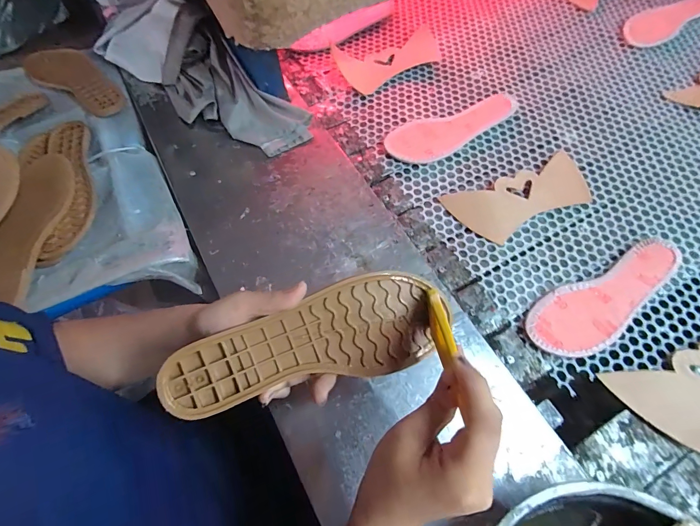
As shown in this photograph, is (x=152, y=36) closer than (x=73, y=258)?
No

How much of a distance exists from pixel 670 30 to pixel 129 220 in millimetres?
968

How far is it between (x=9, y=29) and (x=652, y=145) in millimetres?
1303

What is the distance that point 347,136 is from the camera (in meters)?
0.564

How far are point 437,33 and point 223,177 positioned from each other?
48.5 centimetres

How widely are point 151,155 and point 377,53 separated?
426 mm

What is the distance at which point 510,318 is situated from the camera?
1.417 feet

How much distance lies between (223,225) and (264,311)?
0.742 feet

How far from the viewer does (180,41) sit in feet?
1.802

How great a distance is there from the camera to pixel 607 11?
68.1 cm

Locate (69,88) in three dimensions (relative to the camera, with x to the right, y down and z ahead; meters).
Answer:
(-0.458, -0.285, 0.575)

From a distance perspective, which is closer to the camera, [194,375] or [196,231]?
[194,375]

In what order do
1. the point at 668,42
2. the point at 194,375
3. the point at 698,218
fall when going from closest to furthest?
the point at 194,375 → the point at 698,218 → the point at 668,42

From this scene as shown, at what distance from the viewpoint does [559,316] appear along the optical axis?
428mm

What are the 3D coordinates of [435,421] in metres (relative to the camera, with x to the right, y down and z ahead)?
(0.055, 0.103, 0.229)

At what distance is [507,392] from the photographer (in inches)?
14.55

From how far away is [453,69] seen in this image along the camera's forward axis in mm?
626

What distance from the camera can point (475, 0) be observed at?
70.5 centimetres

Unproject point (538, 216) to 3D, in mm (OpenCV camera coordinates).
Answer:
(263, -65, 492)

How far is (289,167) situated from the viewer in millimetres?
504

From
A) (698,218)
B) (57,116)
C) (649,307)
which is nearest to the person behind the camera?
(649,307)

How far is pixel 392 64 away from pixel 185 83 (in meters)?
0.352

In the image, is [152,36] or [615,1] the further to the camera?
[615,1]
